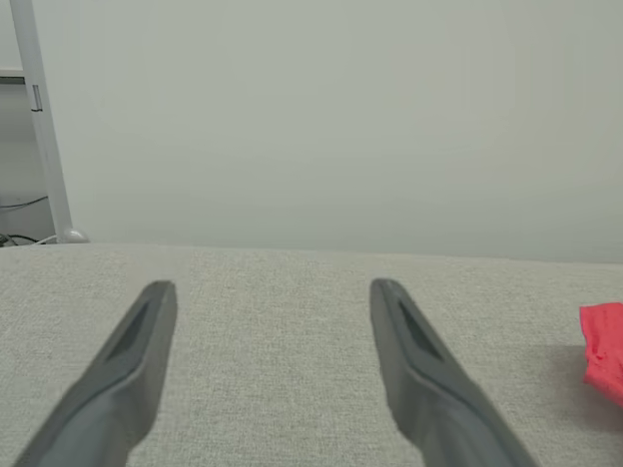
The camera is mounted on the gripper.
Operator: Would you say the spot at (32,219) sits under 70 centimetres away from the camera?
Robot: Nope
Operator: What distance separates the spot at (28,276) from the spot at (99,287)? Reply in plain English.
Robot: approx 7.3 centimetres
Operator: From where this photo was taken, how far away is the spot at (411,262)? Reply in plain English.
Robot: Roughly 46.1 centimetres.
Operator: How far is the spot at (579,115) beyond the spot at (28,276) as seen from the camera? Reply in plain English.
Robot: It's 24.7 centimetres farther away.
